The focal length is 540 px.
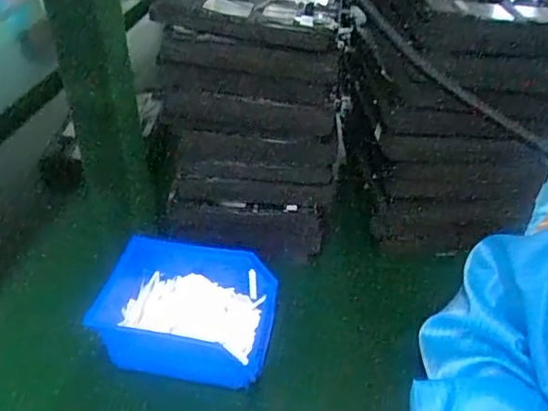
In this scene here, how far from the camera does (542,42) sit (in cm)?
44.6

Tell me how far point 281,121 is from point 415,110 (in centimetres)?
12.2

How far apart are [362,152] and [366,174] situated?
24mm

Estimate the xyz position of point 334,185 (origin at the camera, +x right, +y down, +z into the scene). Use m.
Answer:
(0.061, -0.020, 0.549)

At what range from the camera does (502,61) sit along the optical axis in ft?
1.480

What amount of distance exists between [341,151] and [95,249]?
26.4 centimetres

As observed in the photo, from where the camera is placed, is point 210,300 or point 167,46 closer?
point 167,46

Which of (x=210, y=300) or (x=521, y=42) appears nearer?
(x=521, y=42)

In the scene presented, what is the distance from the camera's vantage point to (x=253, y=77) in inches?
18.71

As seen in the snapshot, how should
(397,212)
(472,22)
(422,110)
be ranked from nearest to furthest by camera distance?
(472,22), (422,110), (397,212)

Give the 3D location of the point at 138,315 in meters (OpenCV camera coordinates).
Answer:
(-0.124, 0.100, 0.492)

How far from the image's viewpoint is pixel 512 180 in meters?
0.537

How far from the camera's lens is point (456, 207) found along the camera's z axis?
55.9cm

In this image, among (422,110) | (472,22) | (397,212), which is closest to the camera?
(472,22)

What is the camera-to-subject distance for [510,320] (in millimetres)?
394

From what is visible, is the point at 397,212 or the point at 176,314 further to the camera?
the point at 397,212

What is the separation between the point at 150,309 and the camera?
498 mm

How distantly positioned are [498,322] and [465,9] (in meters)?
0.245

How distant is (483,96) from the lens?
0.478m

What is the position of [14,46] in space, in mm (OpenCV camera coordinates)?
(-626, -384, 1288)

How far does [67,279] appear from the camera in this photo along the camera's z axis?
53.7 cm

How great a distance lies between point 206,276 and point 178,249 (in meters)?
0.037

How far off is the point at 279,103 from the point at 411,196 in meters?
0.168
